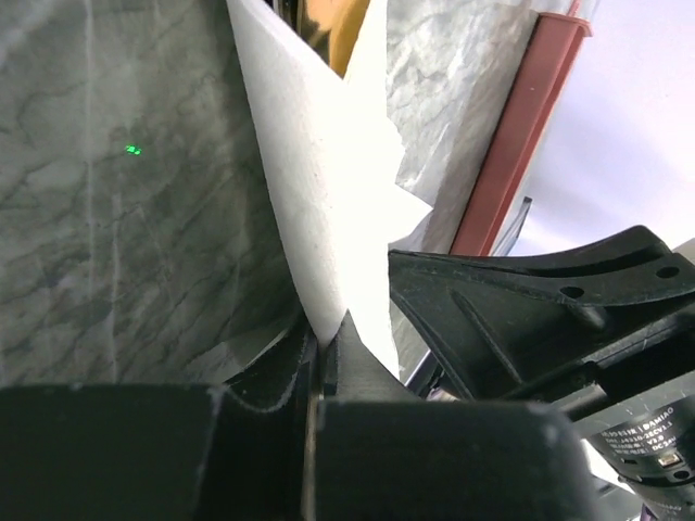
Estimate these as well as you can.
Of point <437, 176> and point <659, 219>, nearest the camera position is point <437, 176>.
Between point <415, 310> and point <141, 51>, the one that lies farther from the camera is point <415, 310>.
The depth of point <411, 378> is 16.4 in.
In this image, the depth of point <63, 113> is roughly 2.4 in.
